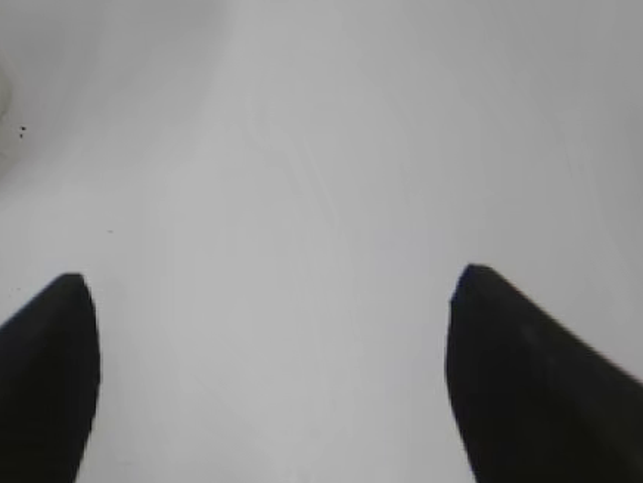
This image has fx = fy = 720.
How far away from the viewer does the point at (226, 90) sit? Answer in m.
The camera is 0.44 m from the point at (226, 90).

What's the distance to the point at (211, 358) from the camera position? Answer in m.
It's roughly 0.36 m from the lens.

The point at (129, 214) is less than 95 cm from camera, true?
Yes.

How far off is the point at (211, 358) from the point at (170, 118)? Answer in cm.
It's about 15 cm.

